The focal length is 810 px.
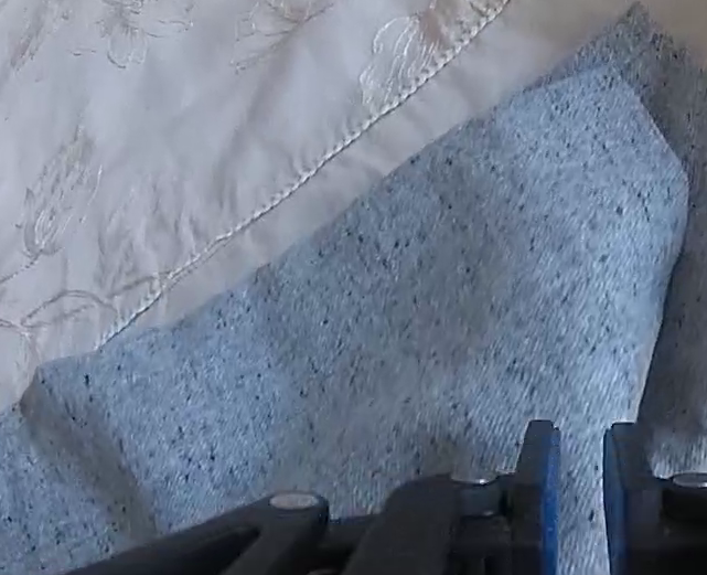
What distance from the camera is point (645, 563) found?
0.293 ft

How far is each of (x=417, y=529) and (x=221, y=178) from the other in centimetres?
26.2

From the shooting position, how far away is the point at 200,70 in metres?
0.363

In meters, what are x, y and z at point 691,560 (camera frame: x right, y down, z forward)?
(0.038, 0.033, 0.087)

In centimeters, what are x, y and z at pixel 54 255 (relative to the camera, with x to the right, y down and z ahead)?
(-13.8, -1.2, 35.8)

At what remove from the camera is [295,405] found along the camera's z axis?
0.218 meters

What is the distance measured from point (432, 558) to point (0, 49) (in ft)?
1.504

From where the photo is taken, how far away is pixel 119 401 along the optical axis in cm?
25.3

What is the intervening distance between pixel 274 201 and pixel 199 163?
0.161 feet

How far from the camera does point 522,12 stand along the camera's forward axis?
289 millimetres

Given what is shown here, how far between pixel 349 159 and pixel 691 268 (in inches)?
5.47

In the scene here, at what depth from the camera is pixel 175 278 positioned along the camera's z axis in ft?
1.048

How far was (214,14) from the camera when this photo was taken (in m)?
0.376

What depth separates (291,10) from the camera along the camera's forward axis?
351 mm

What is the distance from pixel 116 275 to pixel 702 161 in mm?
234

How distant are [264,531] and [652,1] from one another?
237mm

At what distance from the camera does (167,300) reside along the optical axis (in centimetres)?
31.6

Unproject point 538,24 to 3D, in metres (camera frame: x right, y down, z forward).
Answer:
(0.065, -0.096, 0.283)
